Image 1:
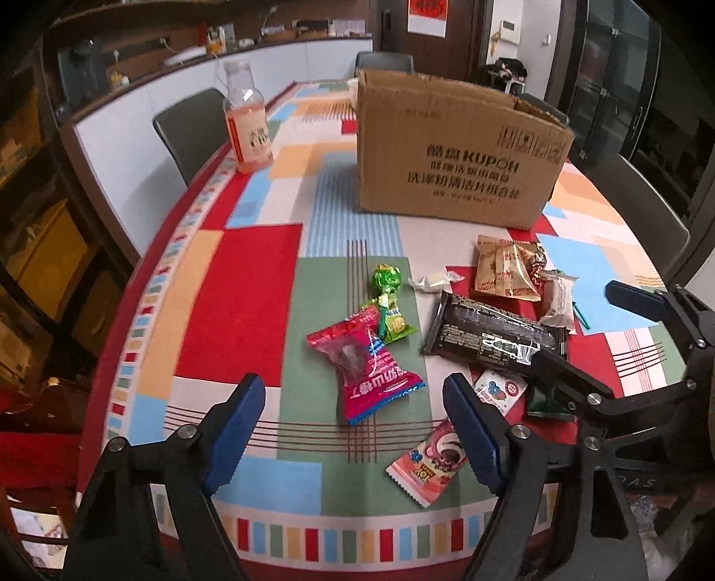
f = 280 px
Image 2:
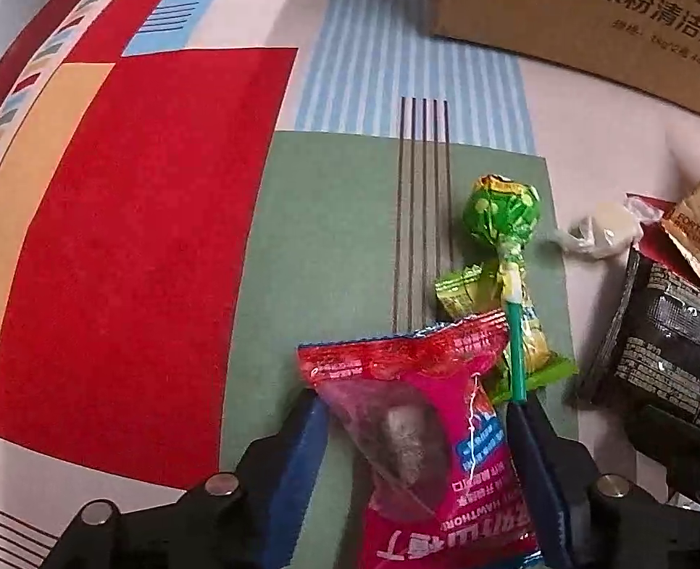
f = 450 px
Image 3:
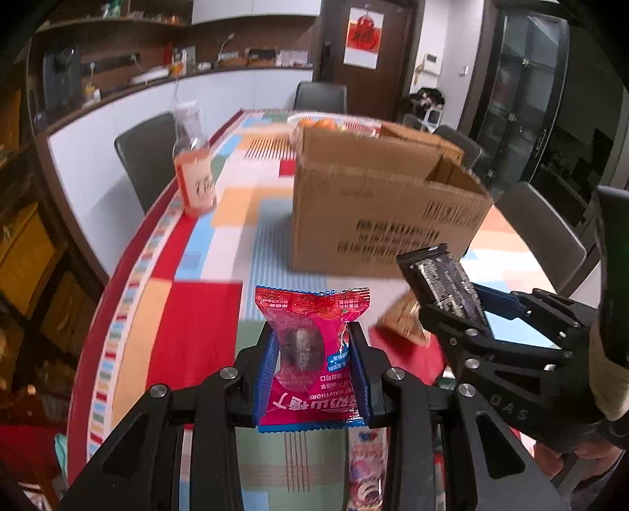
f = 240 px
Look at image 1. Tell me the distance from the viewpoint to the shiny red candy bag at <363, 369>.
176 mm.
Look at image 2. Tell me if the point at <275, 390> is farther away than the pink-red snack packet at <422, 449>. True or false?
True.
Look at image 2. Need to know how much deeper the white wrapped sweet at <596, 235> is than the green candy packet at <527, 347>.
30 mm.
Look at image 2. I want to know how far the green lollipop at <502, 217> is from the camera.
129 mm.
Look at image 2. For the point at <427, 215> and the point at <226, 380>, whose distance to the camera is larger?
The point at <427, 215>.
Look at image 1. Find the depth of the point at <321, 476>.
159 mm.
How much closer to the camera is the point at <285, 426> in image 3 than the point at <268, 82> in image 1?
1346 mm.
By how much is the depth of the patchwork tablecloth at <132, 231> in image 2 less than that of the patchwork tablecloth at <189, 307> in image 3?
115 mm.
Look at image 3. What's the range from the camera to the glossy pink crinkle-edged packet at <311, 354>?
102 mm.
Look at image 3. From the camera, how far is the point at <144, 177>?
617 mm.
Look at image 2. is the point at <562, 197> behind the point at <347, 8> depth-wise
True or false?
False.
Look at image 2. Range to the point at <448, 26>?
182 mm.
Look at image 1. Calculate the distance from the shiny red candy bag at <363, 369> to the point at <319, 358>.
47 mm.
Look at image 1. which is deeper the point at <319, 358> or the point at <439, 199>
The point at <439, 199>.
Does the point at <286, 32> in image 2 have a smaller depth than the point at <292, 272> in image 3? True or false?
True.
